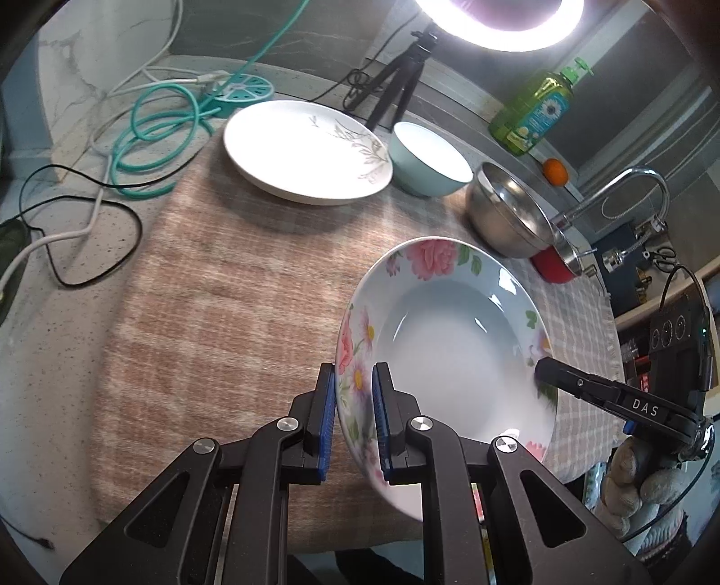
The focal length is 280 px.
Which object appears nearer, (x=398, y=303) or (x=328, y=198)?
(x=398, y=303)

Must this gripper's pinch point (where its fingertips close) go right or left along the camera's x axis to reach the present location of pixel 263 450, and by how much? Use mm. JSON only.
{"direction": "left", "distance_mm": 25}

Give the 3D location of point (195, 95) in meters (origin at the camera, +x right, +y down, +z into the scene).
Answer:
(-0.232, -0.296, 0.269)

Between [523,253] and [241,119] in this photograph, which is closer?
[241,119]

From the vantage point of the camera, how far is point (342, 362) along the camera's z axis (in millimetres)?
119

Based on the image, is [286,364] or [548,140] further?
[548,140]

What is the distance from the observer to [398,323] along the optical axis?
0.16 meters

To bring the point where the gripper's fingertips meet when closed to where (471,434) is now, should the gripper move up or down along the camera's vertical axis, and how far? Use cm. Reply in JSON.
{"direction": "down", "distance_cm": 5.4}

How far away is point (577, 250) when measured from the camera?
64.7cm

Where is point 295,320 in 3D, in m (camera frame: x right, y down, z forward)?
(-0.044, 0.016, 0.202)

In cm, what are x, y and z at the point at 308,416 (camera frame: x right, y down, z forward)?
(-1.5, 3.9, 8.5)

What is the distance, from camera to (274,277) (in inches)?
8.15

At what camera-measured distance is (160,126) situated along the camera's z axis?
0.745 feet

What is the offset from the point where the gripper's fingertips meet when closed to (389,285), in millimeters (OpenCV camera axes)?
(19, -43, 21)

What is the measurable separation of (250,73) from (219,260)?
0.38m

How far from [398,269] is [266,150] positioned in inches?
8.24

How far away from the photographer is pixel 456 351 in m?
0.17

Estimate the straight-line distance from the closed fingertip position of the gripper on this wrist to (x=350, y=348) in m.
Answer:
0.01

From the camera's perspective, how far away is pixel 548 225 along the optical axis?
0.32 meters

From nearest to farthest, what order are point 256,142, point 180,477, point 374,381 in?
point 180,477 → point 374,381 → point 256,142

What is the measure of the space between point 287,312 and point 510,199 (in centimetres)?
35.5

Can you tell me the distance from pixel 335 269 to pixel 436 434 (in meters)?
0.17

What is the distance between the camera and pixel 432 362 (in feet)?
0.54

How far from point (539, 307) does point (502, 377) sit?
0.776 ft

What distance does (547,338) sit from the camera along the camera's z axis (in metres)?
0.18

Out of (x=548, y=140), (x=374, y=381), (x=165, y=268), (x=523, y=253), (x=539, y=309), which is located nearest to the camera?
(x=374, y=381)

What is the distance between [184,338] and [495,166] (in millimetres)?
423
